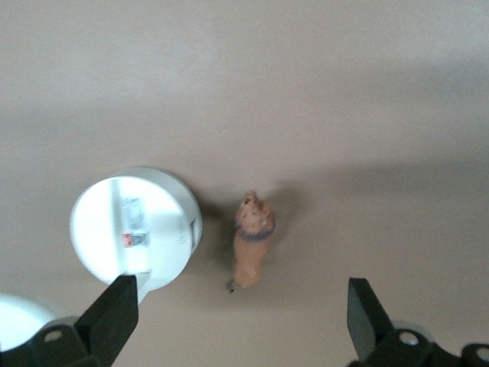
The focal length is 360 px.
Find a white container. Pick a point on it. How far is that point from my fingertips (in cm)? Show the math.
Where the fingertips would meet: at (243, 298), depth ≈ 16.4 cm
White container: at (137, 224), depth ≈ 34.2 cm
Ahead = object depth − fingertip depth = 34.2 − 16.4 = 17.8 cm
Right of the fingertips ≈ -11.3 cm
Down from the fingertips ≈ -0.4 cm
Straight-line distance = √(ahead² + right² + down²) = √(17.8² + (-11.3)² + (-0.4)²) = 21.1 cm
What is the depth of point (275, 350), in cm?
39.1
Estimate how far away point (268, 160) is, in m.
0.342
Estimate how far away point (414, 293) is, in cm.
36.1
